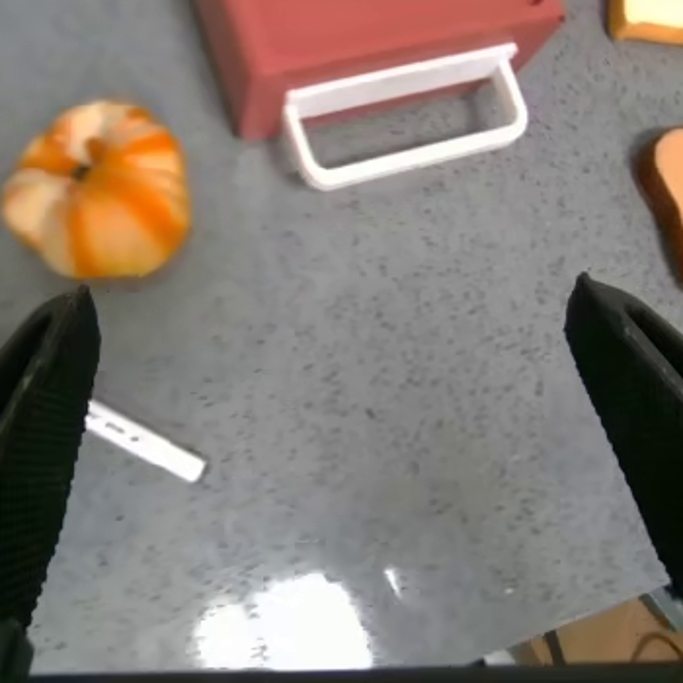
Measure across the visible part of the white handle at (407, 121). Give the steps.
True size ≈ 5.7 cm
Edges: (396, 69), (417, 166)
Size in the image = √((417 - 396)² + (166 - 69)²) = 99 px
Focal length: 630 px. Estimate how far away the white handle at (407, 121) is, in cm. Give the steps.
Depth = focal length × true size / size in the image = 630 × 5.7 / 99 = 36.3 cm
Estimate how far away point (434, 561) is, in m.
0.375
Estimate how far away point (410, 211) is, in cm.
41.1
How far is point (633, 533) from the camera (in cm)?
39.9
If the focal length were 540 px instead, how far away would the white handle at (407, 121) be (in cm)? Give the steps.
Depth = focal length × true size / size in the image = 540 × 5.7 / 99 = 31.1 cm
